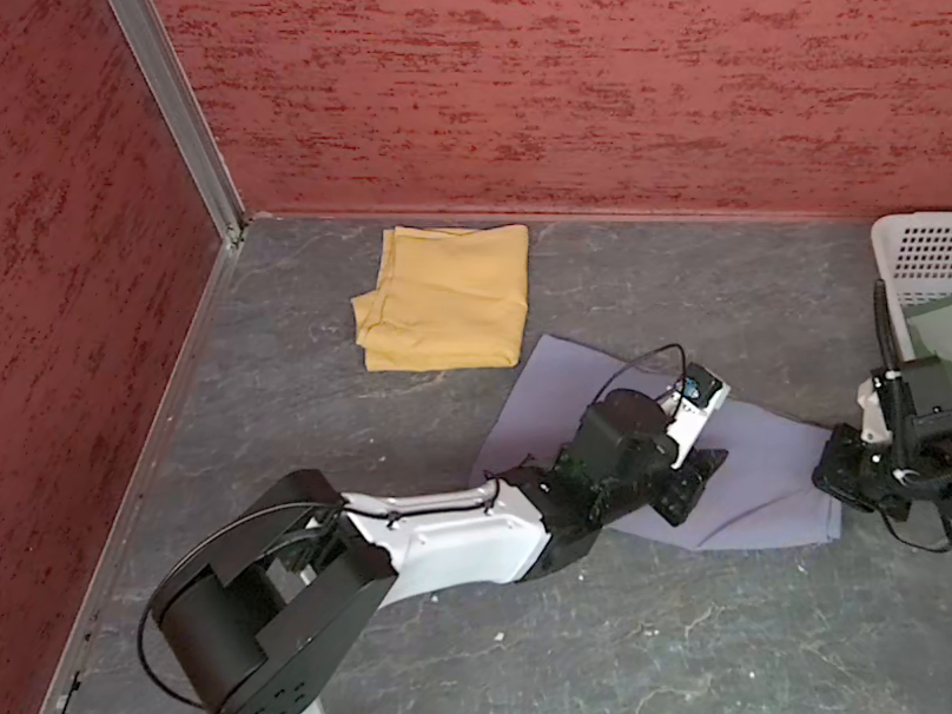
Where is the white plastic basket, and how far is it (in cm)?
(917, 257), 114.4 cm
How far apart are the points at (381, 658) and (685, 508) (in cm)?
34.3
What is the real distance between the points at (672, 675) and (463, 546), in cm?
38.0
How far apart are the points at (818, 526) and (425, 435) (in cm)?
46.2
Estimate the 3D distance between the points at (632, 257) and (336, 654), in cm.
79.4
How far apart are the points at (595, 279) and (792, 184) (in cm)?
32.1
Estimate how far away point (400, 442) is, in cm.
101.4
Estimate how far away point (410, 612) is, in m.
0.878
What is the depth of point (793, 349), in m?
1.114
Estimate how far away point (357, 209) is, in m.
1.290
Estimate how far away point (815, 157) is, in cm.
119.6
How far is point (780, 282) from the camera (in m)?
1.188
